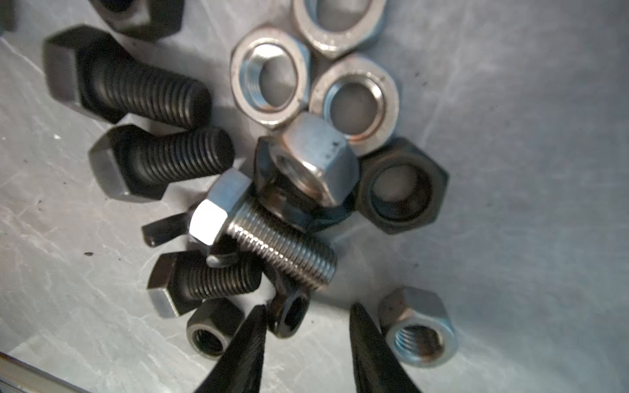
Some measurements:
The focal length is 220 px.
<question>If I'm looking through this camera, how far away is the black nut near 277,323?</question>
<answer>8.2 centimeters.</answer>
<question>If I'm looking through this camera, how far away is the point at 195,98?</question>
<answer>6.8 centimeters.</answer>
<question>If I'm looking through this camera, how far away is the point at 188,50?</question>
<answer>7.5 centimeters.</answer>
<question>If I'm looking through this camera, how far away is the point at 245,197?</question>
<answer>7.2 centimeters.</answer>
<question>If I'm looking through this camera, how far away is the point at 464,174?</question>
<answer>6.9 centimeters.</answer>
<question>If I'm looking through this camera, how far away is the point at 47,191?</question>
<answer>11.5 centimeters.</answer>
